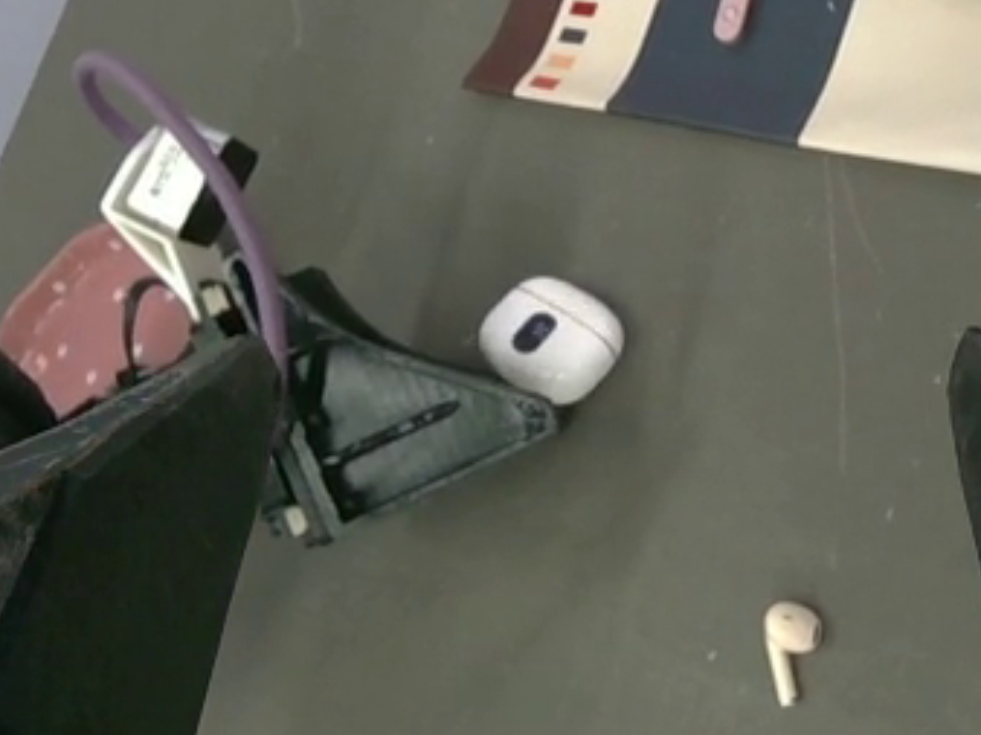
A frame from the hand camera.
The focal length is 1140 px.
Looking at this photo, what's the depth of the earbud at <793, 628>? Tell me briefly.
Relative to the camera, the earbud at <793, 628> sits at a depth of 36.9 cm.
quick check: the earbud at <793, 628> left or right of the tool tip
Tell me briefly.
Compared with the jaws, the earbud at <793, 628> is off to the right.
